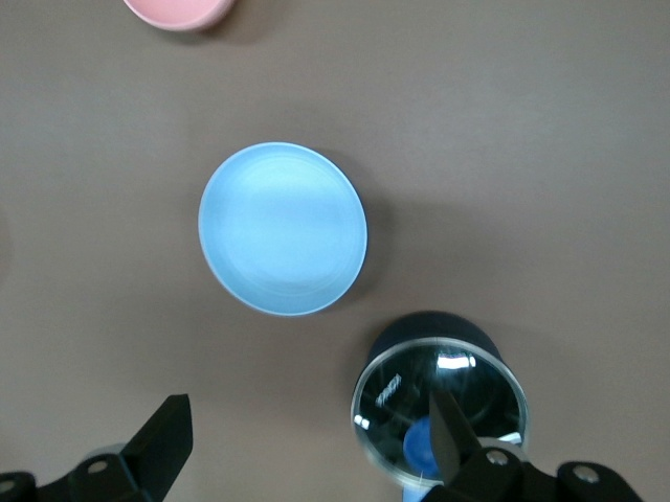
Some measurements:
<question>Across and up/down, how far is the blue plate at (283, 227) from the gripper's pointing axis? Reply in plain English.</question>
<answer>You'd move 2.0 inches left and 2.1 inches up.</answer>
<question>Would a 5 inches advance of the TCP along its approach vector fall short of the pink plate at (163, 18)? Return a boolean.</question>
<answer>true</answer>
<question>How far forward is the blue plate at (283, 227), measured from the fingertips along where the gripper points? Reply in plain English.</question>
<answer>12.8 inches more.</answer>
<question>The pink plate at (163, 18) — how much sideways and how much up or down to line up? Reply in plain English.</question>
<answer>Slide 6.8 inches left and 11.0 inches up.</answer>
